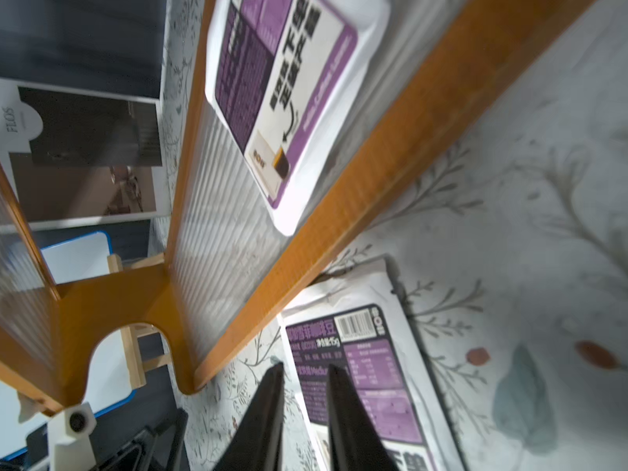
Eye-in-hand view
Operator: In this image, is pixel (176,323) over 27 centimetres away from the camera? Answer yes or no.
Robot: yes
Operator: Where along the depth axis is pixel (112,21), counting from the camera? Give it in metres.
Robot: 0.34
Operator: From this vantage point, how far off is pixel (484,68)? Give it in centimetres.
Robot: 6
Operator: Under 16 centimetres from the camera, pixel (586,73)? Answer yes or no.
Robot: yes
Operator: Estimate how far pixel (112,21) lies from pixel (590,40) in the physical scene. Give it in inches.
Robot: 19
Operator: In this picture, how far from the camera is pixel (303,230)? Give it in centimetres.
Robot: 13
